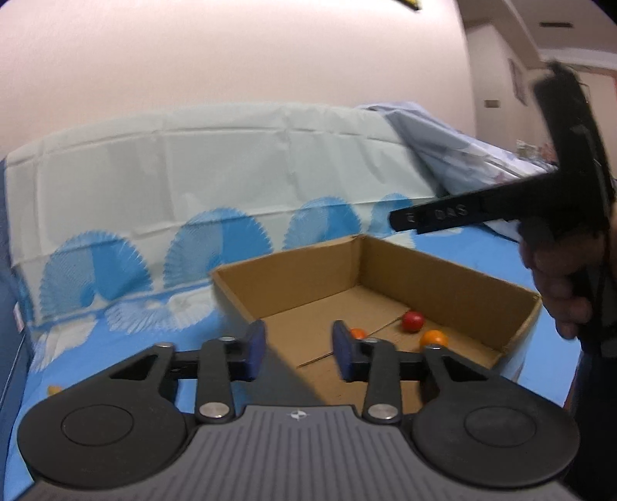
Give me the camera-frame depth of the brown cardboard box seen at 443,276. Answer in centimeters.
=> 38.5 cm.
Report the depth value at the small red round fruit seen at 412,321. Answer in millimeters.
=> The depth is 390 mm.
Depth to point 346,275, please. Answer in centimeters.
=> The camera is 53.0 cm from point 346,275.
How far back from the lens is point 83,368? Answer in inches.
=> Close to 13.7 in.
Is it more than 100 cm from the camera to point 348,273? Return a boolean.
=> false
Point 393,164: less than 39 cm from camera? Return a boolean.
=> false
